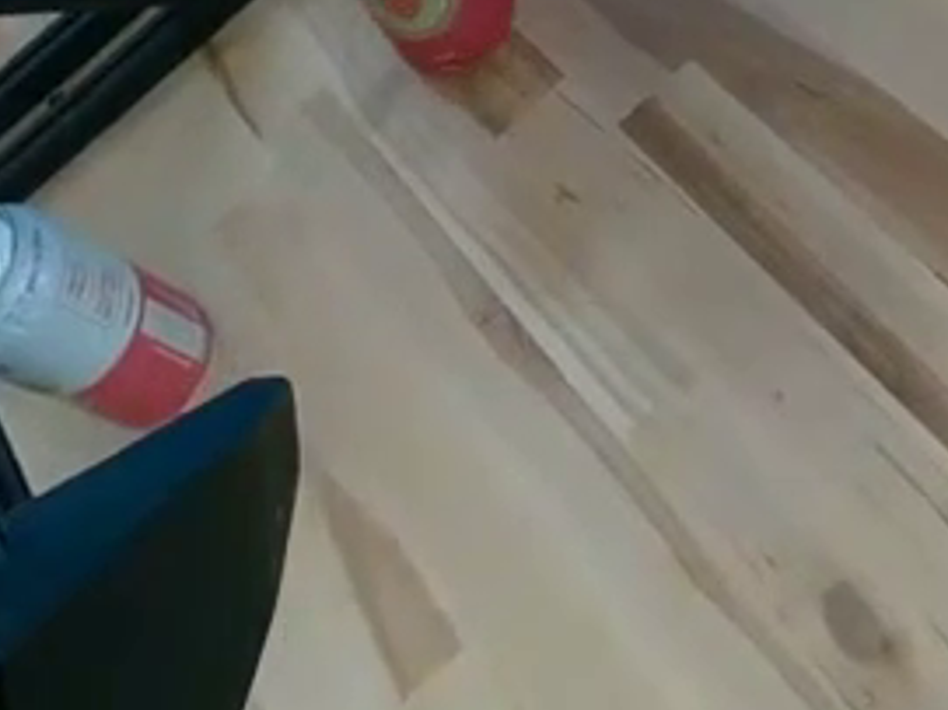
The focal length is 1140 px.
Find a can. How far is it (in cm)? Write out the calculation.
Position in the image: (26, 302)
Opposite edges: (22, 383), (91, 245)
Span in pixels = sqrt((91 - 22)**2 + (383 - 245)**2) = 154 px
Real span ~ 6.0 cm
Depth = focal length * real span / span in pixels = 1140 * 6.0 / 154 = 44.4 cm
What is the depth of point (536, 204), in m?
0.501
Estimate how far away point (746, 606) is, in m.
0.400
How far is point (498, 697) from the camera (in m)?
0.416
